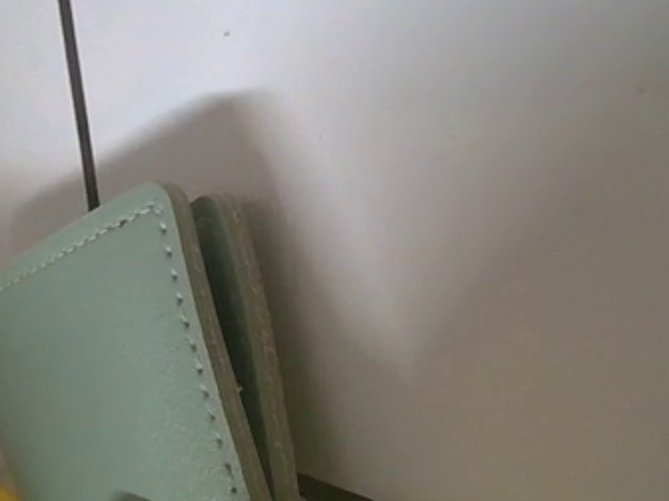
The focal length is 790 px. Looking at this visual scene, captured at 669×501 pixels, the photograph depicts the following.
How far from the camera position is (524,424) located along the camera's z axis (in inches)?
3.36

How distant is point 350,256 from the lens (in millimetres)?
97

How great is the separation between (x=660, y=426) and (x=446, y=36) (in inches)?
1.69

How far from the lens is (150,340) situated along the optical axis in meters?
0.10

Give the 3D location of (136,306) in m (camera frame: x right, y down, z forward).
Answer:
(-0.026, 0.007, 0.102)

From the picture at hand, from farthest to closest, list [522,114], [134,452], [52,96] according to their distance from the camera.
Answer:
[52,96] > [134,452] > [522,114]

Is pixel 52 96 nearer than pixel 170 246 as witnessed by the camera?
No

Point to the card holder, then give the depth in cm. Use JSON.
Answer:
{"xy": [118, 366], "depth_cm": 10.7}

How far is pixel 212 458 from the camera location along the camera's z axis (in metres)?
0.10

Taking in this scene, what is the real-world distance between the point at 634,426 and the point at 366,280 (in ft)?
0.11

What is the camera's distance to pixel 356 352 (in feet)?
0.33

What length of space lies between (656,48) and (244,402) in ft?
0.19

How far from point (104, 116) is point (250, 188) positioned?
0.115 ft

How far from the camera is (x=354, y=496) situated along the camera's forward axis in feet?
0.34

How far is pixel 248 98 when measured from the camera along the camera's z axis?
0.338 ft

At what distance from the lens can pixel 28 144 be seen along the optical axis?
5.69 inches

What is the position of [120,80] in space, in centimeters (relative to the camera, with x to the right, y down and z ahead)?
(-3.3, -2.6, 12.1)
